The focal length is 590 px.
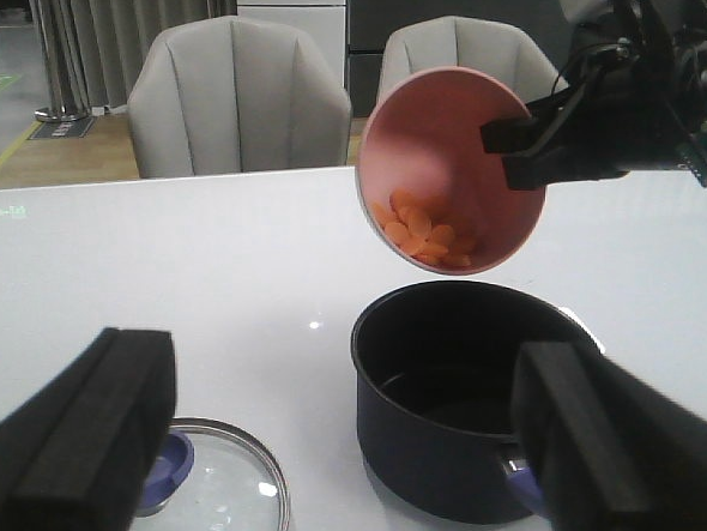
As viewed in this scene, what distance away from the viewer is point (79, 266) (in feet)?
2.188

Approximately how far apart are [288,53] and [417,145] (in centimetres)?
100.3

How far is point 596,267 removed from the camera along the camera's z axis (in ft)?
2.237

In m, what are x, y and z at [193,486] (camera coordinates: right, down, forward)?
(-0.111, 0.152, 0.416)

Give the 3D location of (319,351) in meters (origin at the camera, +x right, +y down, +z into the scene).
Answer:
(-0.031, 0.079, 0.541)

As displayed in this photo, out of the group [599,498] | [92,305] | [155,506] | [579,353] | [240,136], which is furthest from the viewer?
[240,136]

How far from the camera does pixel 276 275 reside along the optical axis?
65.7 cm

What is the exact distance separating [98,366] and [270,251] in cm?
61.8

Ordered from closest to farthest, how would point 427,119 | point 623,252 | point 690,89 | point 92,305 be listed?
point 690,89 → point 427,119 → point 92,305 → point 623,252

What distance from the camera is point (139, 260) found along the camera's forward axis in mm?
680

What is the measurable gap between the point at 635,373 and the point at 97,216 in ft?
2.151

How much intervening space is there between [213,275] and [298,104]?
2.500 feet

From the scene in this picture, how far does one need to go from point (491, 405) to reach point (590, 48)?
0.280 metres

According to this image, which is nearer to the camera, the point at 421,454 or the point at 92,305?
the point at 421,454

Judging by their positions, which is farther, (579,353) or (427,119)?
(427,119)

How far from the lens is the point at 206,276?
2.148 feet

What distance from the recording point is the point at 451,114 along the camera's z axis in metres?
0.398

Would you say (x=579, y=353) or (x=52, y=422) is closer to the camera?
(x=52, y=422)

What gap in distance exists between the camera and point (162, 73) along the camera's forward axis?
123.4cm

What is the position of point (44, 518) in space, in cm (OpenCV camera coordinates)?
(-3.5, 2.9, 6.9)

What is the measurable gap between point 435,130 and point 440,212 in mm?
58

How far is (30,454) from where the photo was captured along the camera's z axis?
0.238 ft

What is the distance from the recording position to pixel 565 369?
0.098m
